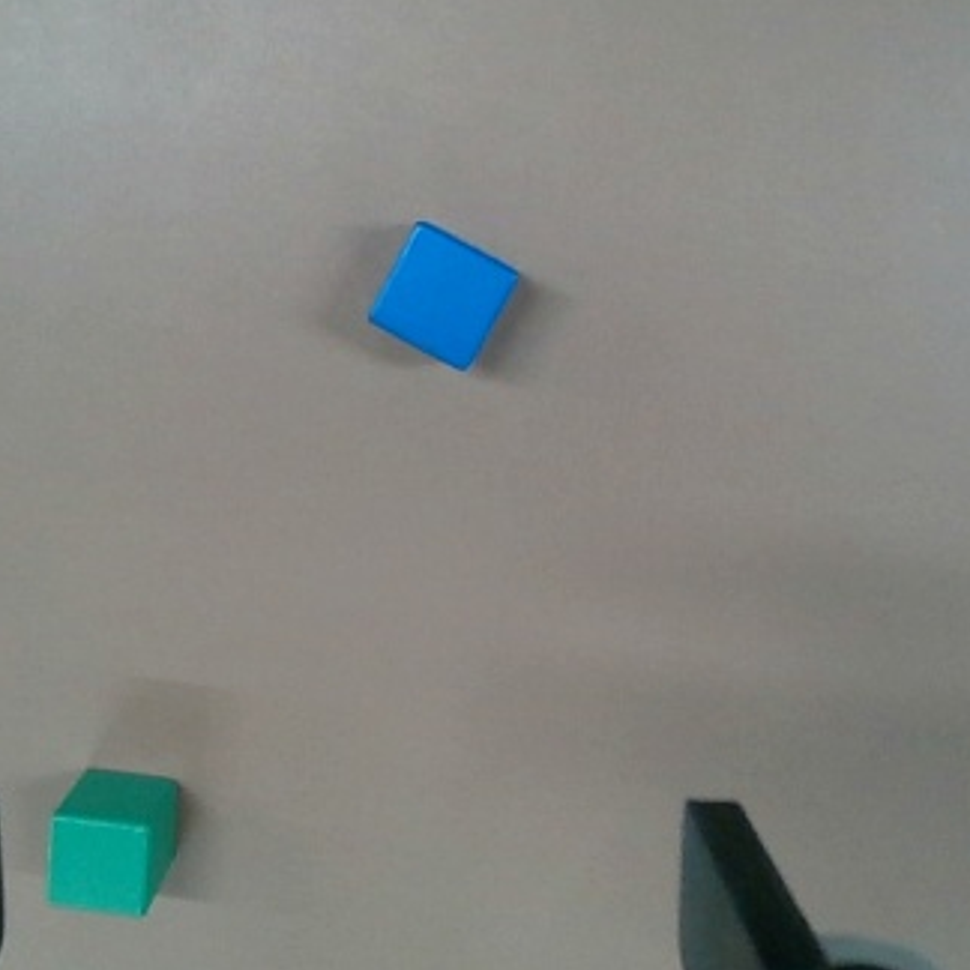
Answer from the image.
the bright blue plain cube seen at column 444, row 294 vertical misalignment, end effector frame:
up by 6.8cm
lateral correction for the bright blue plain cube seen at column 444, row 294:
right by 2.1cm
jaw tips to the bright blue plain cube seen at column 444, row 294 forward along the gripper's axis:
35.2cm
